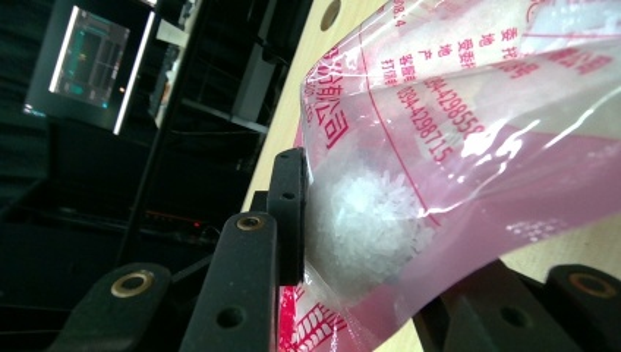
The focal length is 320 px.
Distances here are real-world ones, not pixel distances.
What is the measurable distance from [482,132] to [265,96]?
5.875 feet

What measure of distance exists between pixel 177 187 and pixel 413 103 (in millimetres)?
1748

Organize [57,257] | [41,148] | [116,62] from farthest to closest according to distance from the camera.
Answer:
[41,148] → [116,62] → [57,257]

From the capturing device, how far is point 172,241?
5.278 feet

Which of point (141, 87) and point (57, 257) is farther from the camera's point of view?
point (141, 87)

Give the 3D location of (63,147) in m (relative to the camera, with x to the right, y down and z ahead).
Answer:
(-1.256, -0.143, 1.610)

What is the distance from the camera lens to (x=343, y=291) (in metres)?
0.079

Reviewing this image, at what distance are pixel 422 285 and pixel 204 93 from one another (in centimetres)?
187.3

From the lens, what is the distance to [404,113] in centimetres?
7.8

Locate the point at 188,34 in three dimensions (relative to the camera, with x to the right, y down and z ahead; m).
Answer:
(-0.478, -0.558, 1.250)

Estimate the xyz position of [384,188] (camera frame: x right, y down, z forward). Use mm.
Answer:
(17, 3, 72)

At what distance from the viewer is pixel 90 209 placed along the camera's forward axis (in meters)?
1.791

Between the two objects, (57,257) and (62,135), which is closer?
(57,257)

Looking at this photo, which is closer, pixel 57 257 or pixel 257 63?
pixel 57 257

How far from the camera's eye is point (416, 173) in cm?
6.8

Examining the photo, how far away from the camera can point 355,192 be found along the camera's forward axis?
0.077 m

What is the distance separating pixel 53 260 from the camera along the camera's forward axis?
1.400 m

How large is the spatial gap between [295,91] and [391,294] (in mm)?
472

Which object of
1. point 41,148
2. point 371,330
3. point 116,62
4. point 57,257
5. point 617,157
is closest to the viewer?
point 617,157

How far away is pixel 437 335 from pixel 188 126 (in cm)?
179.2

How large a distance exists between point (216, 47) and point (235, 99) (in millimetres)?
331

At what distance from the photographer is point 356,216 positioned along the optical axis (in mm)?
76

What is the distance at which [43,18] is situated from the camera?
5.359 feet
